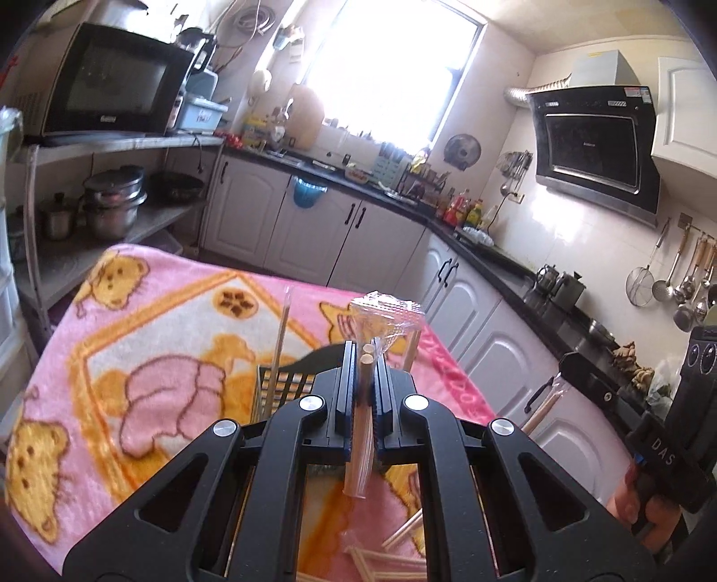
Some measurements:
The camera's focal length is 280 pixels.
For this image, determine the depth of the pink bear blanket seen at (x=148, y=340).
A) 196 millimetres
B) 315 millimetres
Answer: B
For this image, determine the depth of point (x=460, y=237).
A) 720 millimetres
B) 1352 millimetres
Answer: B
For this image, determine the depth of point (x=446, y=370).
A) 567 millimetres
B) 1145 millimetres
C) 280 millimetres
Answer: A
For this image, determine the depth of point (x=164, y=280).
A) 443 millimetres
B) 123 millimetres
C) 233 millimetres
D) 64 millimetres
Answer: A
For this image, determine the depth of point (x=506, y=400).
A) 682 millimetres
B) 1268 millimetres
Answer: A
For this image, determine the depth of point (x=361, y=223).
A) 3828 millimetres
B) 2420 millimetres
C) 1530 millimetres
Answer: C
